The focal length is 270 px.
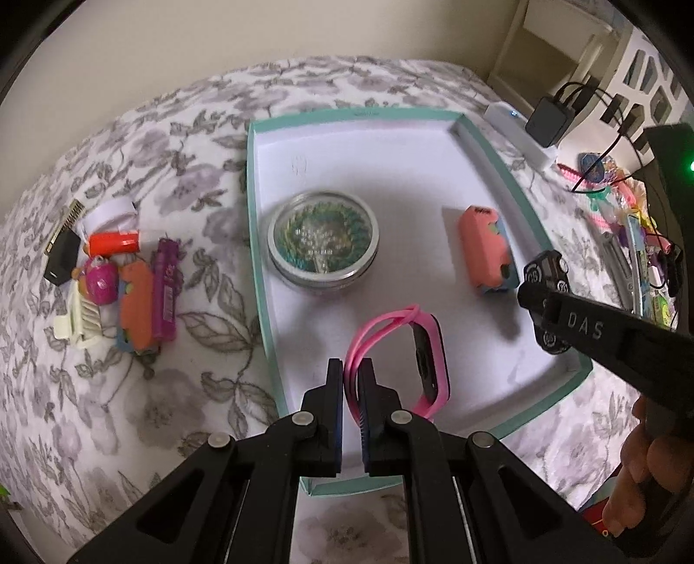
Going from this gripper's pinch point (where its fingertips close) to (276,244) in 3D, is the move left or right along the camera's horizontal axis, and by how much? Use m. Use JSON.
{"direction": "left", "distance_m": 0.042}

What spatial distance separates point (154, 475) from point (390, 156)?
1.122ft

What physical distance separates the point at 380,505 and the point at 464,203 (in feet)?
0.823

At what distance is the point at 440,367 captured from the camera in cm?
12.9

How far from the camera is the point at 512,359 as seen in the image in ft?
0.562

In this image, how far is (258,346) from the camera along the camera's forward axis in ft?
0.552

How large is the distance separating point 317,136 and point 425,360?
0.747ft

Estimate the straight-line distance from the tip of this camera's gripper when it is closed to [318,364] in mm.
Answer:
39

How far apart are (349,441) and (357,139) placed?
26.0 centimetres

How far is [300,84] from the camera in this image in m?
0.274

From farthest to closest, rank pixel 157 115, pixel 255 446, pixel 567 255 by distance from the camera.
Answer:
pixel 157 115, pixel 567 255, pixel 255 446

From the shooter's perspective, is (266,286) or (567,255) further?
(567,255)

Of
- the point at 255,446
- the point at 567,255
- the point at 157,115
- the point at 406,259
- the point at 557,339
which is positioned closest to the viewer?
the point at 255,446

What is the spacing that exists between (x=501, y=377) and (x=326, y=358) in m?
0.128

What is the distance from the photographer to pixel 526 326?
7.10 inches

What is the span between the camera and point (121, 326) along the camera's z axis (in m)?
0.144

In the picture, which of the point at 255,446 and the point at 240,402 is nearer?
the point at 255,446

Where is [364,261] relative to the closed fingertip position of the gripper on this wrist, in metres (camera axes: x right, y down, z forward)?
(0.011, -0.056, 0.021)

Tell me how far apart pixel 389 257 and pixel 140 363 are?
0.208 metres

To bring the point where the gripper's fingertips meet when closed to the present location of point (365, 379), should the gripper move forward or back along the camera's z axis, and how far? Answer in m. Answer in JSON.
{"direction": "back", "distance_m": 0.028}

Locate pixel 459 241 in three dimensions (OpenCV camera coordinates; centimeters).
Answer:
(9.2, -4.6, 20.0)

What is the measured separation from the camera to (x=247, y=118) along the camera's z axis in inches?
9.60

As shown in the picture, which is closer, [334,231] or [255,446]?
[255,446]

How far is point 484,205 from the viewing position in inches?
8.53

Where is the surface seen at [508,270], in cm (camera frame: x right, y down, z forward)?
(12.1, -2.0, 17.2)

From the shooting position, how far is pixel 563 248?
21.3 centimetres

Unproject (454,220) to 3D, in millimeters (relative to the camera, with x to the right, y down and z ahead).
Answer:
(92, -66, 207)
